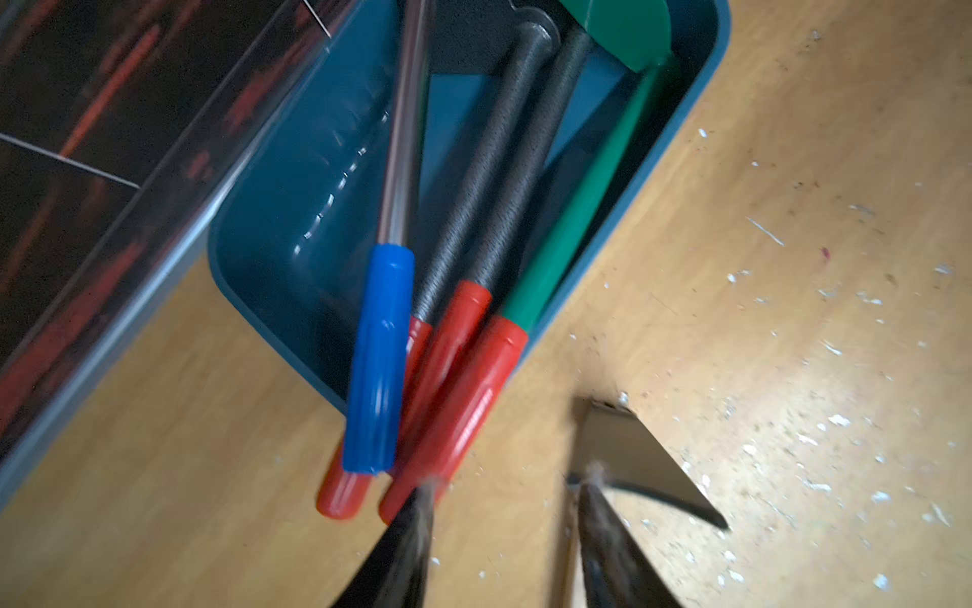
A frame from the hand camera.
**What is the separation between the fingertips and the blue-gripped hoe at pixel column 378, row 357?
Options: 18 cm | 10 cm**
10 cm

